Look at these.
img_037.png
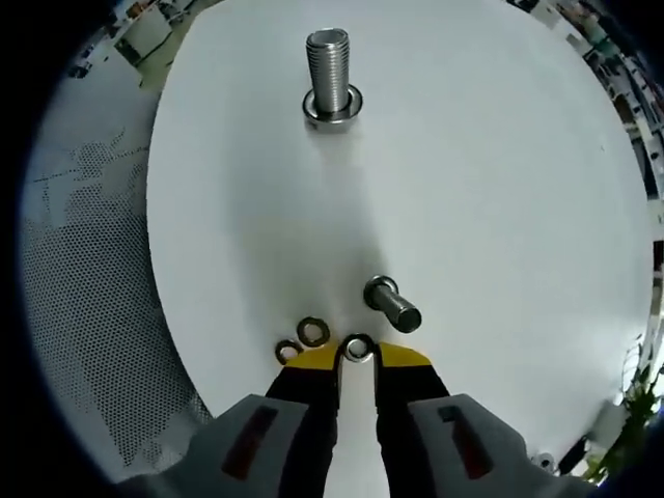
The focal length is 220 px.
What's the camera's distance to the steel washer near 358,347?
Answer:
124 mm
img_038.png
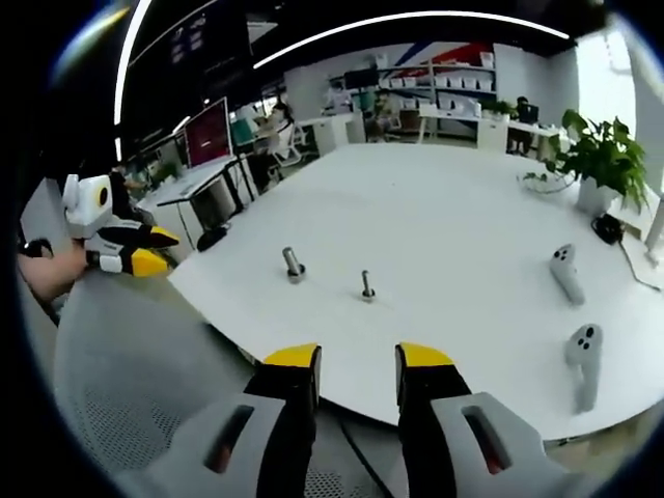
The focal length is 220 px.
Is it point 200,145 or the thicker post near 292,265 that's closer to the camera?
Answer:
The thicker post near 292,265
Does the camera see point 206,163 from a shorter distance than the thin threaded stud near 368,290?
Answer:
Nope
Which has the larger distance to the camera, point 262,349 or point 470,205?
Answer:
Point 470,205
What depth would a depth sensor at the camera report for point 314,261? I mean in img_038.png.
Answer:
433 mm
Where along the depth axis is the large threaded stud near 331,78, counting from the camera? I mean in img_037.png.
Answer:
86 mm
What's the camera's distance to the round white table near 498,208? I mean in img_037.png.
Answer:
131 mm
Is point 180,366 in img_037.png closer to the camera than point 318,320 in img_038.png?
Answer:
Yep
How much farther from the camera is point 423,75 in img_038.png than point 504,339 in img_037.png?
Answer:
3667 mm
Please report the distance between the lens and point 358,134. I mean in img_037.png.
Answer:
130 mm
